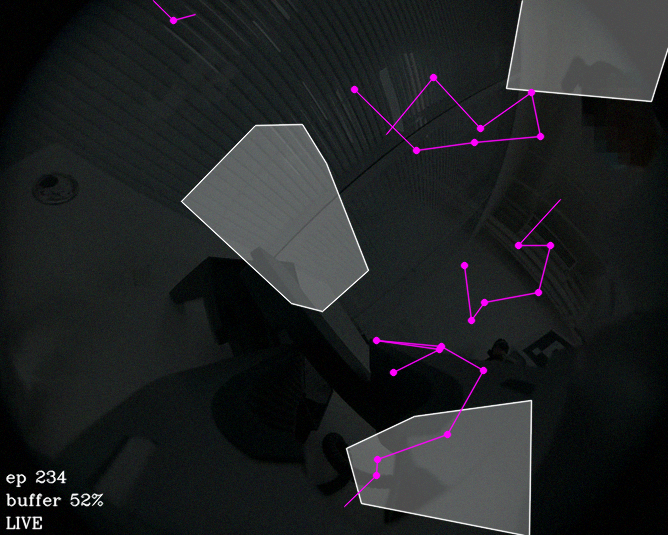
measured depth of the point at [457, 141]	0.43 m
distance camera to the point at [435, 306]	1.83 m
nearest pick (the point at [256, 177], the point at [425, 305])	the point at [256, 177]
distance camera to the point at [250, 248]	0.37 m
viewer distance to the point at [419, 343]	1.77 m
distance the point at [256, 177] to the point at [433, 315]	2.26 m
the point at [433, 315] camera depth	1.81 m
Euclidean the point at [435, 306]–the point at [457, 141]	1.92 m
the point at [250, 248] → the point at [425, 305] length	2.13 m
